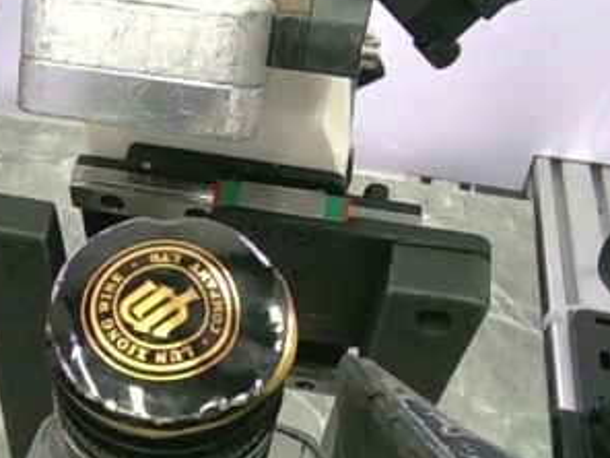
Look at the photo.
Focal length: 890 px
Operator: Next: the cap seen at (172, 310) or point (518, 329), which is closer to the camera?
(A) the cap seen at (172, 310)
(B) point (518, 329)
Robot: (A) the cap seen at (172, 310)
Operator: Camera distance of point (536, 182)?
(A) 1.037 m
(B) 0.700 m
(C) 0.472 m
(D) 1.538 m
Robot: (B) 0.700 m
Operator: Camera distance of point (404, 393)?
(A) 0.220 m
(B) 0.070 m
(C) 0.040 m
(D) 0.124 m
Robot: (D) 0.124 m
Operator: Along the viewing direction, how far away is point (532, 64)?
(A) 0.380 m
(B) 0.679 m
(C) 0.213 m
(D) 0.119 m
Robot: (B) 0.679 m
